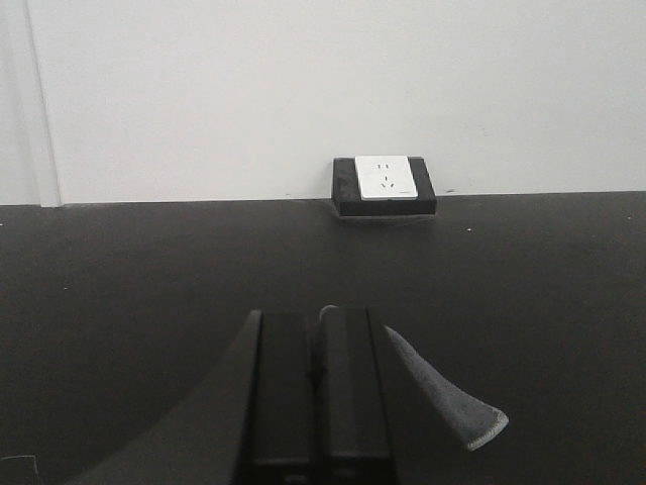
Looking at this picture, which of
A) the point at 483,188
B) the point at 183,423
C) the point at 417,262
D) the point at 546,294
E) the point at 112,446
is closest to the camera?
the point at 183,423

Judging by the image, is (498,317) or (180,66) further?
(180,66)

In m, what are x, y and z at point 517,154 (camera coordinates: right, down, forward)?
(0.343, -0.113, 0.834)

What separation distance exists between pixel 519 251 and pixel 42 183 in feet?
2.256

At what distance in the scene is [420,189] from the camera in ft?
2.486

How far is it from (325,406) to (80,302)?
474mm

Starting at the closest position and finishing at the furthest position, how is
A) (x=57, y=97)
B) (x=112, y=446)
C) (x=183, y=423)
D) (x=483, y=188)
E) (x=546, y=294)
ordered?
1. (x=183, y=423)
2. (x=112, y=446)
3. (x=546, y=294)
4. (x=57, y=97)
5. (x=483, y=188)

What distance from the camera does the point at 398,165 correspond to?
0.783m

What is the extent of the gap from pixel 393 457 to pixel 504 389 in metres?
0.358

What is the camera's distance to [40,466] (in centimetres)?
31.1

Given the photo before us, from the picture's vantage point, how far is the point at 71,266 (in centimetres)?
57.2

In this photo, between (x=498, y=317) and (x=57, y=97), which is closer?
(x=498, y=317)

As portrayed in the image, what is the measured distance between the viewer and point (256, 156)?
0.782 m

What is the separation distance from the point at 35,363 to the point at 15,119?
45.9 centimetres

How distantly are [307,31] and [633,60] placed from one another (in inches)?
20.64

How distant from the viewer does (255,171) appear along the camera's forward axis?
79.1 cm

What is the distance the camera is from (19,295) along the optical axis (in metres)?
0.507

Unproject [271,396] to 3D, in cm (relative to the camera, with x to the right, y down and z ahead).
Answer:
(-0.7, 3.1, 9.0)

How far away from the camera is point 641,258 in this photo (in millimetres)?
624

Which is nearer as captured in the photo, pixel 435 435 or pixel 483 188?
pixel 435 435

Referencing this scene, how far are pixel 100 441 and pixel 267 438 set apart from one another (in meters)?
0.305

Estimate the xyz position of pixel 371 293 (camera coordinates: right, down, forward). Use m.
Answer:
(0.064, 0.076, 0.524)

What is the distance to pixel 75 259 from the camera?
59.0cm
